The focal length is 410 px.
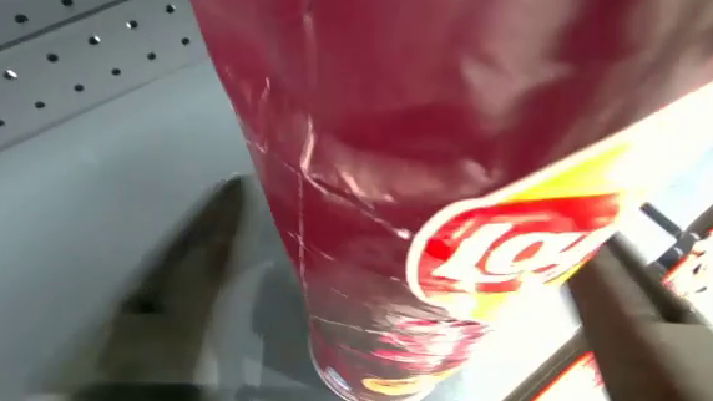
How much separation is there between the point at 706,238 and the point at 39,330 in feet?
1.076

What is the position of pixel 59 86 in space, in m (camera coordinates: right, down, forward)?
(-0.170, -0.065, 0.237)

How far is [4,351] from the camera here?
183mm

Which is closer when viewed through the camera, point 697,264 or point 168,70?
point 697,264

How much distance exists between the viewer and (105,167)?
22.9 centimetres

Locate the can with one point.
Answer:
[374,194]

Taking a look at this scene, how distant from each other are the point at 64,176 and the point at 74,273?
6.0 cm

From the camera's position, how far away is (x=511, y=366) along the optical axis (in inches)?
7.01

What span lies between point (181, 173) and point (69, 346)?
0.322 feet

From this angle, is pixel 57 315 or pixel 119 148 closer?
pixel 57 315

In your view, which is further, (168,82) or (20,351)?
(168,82)

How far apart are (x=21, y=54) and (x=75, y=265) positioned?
0.117 m

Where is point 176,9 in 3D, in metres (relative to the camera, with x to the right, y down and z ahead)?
(-0.111, -0.117, 0.256)

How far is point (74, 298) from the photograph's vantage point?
195 mm

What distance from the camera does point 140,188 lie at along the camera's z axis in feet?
0.733

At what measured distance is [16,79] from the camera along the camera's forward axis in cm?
22.5

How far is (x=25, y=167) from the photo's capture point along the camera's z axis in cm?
22.9

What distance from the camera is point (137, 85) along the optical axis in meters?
0.260
